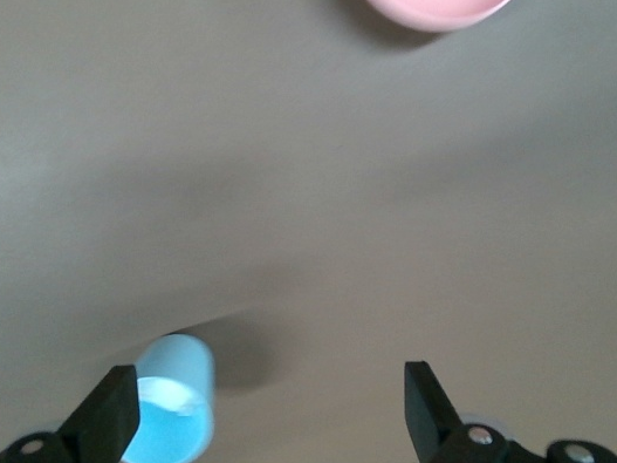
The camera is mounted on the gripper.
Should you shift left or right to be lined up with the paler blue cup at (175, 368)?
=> That's left.
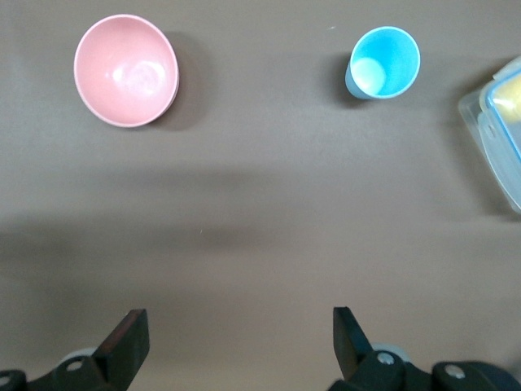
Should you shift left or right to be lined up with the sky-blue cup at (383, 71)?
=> That's right.
